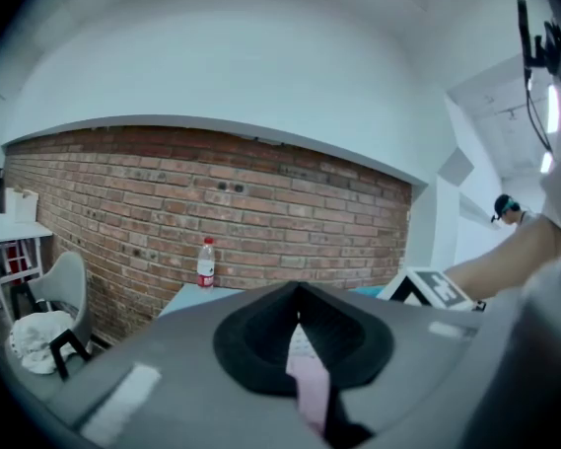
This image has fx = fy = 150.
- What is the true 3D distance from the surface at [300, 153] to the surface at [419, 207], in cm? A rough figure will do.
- 85 cm
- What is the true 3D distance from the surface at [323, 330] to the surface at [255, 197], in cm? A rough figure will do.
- 60 cm
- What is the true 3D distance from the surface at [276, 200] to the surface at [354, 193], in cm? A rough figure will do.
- 41 cm
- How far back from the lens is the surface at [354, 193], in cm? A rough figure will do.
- 71 cm
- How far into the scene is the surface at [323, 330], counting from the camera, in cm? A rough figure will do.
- 7 cm
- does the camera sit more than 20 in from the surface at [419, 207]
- Yes
